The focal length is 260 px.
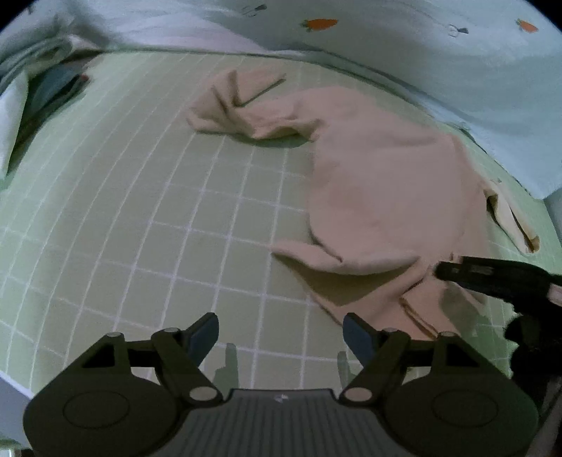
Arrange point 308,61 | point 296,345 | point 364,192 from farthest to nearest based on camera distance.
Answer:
1. point 308,61
2. point 364,192
3. point 296,345

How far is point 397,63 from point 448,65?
13.7 cm

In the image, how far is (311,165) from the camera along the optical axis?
0.948 feet

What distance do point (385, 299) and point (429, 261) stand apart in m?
0.084

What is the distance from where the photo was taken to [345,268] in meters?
0.215

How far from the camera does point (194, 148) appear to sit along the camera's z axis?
0.267m

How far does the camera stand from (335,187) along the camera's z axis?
0.279m

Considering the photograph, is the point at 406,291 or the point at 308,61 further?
the point at 308,61

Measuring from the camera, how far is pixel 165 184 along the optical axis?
23.8 centimetres

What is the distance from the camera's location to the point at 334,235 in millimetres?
246

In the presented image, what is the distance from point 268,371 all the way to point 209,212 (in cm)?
14.5

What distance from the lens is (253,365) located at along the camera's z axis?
17.9 centimetres

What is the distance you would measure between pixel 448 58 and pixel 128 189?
0.690 metres

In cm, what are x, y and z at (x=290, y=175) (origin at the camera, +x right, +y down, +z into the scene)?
(1.2, -7.8, 27.4)

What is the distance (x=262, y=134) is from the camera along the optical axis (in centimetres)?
29.2

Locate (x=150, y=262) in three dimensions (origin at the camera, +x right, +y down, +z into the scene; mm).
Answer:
(-106, 11, 199)

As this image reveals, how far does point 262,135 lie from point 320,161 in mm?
76

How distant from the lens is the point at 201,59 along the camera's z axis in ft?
1.238

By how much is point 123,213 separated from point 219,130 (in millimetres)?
149

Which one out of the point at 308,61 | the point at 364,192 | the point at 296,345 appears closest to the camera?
the point at 296,345

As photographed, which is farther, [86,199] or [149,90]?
[149,90]

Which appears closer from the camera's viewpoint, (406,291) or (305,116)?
(406,291)

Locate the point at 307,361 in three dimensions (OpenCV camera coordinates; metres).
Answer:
(0.022, 0.086, 0.188)
